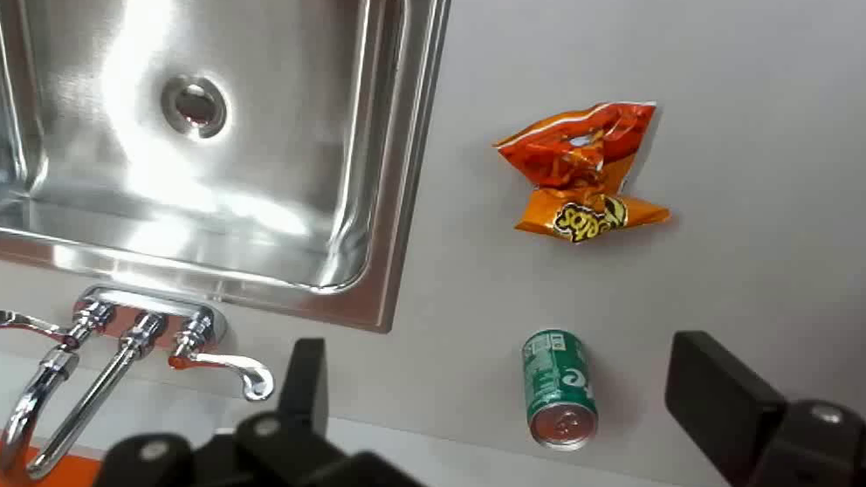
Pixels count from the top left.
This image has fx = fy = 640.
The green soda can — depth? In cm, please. 53.1 cm
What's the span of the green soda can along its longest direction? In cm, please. 10.7 cm
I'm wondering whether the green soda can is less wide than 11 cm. Yes
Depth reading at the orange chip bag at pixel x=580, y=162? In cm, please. 45.5 cm
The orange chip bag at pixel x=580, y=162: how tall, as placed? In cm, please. 6.5 cm
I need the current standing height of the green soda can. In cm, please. 8.6 cm
